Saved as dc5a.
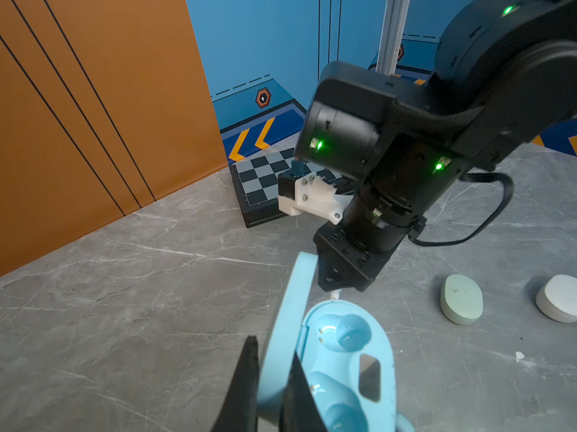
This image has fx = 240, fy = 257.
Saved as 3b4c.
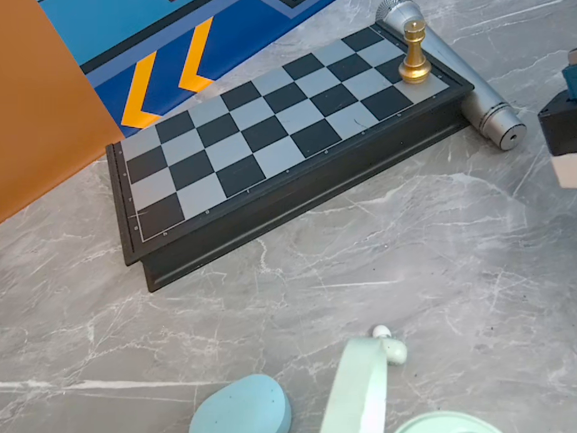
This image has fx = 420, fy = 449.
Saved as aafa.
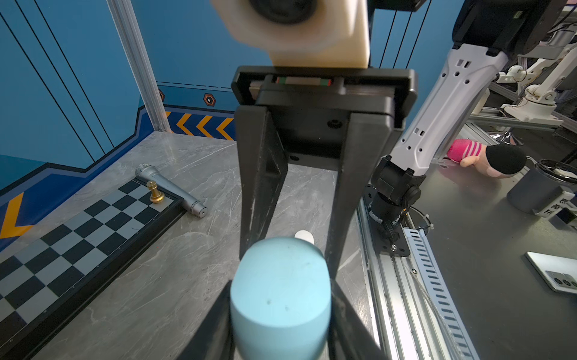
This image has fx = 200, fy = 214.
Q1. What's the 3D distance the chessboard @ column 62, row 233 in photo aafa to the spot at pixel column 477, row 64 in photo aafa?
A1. The spot at pixel column 477, row 64 in photo aafa lies at a distance from the chessboard @ column 62, row 233 in photo aafa of about 0.743 m.

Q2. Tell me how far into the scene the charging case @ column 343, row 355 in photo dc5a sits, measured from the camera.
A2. The charging case @ column 343, row 355 in photo dc5a appears at a camera distance of 0.102 m.

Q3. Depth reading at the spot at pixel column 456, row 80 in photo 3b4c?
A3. From the look of it, the spot at pixel column 456, row 80 in photo 3b4c is 0.362 m from the camera.

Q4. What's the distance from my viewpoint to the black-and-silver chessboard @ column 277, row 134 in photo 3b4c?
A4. Seen from the camera, the black-and-silver chessboard @ column 277, row 134 in photo 3b4c lies at a depth of 0.380 m.

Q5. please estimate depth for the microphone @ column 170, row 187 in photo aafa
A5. The microphone @ column 170, row 187 in photo aafa is at a depth of 0.487 m.

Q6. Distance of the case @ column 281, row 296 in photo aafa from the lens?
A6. In camera coordinates, the case @ column 281, row 296 in photo aafa has a depth of 0.076 m.

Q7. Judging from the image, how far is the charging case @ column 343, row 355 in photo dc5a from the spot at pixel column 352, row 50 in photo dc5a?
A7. The actual distance between the charging case @ column 343, row 355 in photo dc5a and the spot at pixel column 352, row 50 in photo dc5a is close to 0.808 m.

